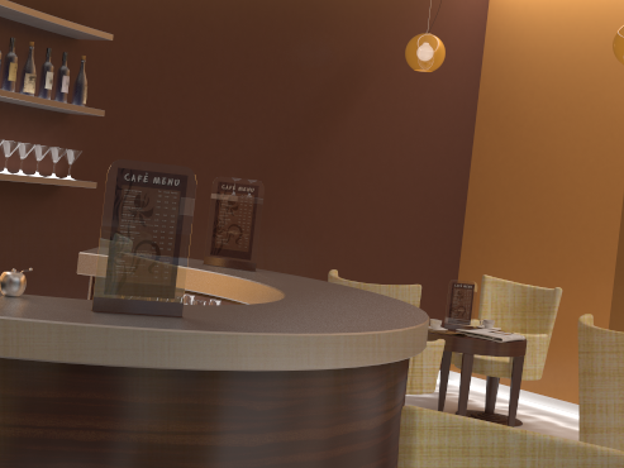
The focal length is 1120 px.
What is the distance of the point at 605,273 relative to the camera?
8799 millimetres

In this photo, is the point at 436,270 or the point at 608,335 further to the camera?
the point at 436,270

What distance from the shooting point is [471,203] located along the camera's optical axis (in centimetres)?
982

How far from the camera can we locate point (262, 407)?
3045 millimetres

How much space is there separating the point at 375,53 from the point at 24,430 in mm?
6620

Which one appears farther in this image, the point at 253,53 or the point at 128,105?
the point at 253,53

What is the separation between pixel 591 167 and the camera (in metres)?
8.95

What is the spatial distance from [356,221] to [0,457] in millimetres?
6411

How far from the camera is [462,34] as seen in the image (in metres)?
9.63

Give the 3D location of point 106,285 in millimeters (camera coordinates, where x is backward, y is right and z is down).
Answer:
(-2982, -549, 138)

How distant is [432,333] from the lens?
24.1 ft

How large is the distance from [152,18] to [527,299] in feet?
11.6

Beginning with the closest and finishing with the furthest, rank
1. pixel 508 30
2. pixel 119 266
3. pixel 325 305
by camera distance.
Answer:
pixel 119 266 < pixel 325 305 < pixel 508 30

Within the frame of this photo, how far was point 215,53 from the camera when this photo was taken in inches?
303

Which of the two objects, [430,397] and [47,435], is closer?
[47,435]

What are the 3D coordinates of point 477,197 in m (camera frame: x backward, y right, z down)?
(-9.78, 1.41, -0.31)

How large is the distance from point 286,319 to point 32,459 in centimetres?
91

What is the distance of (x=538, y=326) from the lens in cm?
846

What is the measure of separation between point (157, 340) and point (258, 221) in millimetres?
2343

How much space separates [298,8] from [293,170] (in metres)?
1.21

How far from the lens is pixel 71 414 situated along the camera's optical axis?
2.77 metres

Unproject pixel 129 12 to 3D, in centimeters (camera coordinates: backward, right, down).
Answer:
(-693, -114, -139)

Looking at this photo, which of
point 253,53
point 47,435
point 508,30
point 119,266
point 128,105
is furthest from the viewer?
point 508,30
